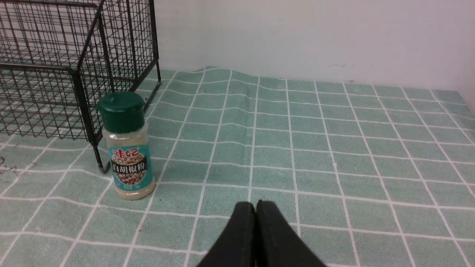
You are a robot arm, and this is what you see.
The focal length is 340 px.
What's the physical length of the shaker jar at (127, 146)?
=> Roughly 10.7 cm
